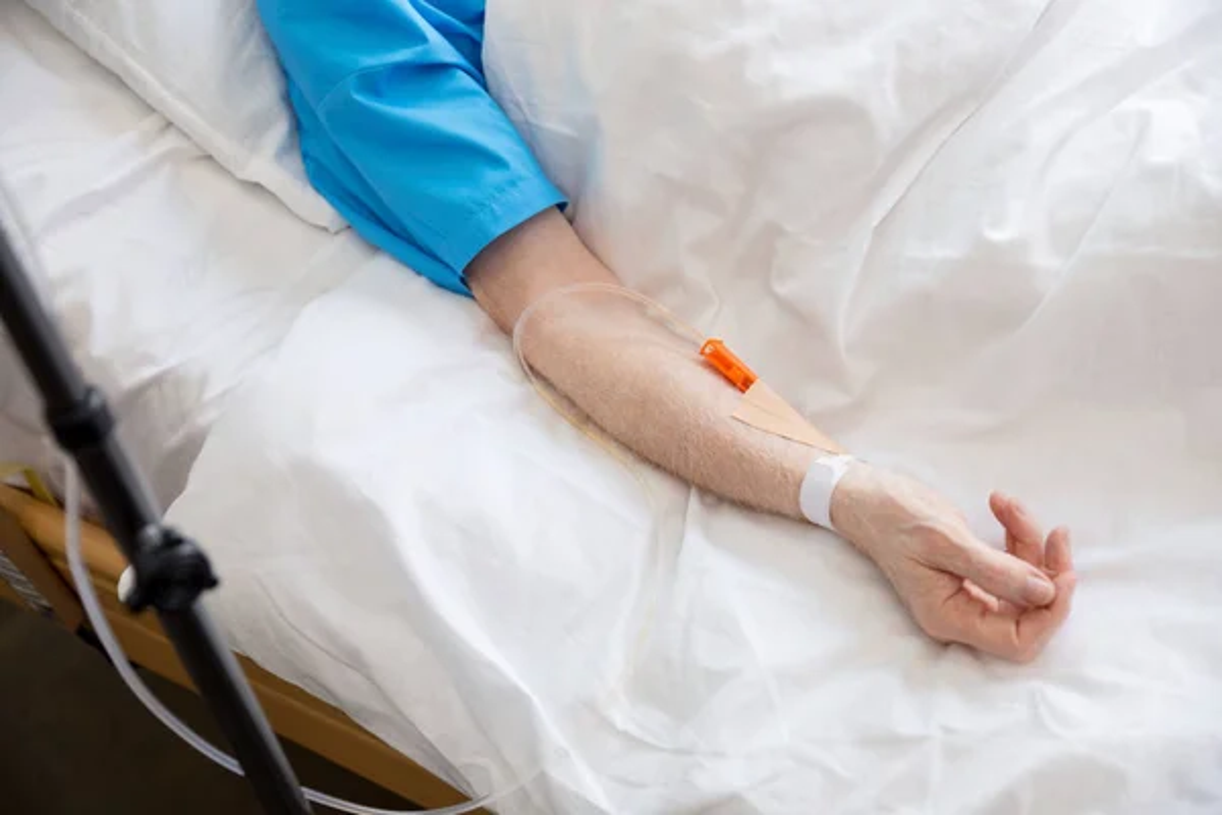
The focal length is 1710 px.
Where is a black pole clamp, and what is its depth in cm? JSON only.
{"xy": [168, 571], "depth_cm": 88.4}
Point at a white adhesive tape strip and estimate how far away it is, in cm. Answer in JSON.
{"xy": [821, 487], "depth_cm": 126.7}
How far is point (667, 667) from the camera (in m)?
1.222
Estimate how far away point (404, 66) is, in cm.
142.7
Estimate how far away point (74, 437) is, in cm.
86.9
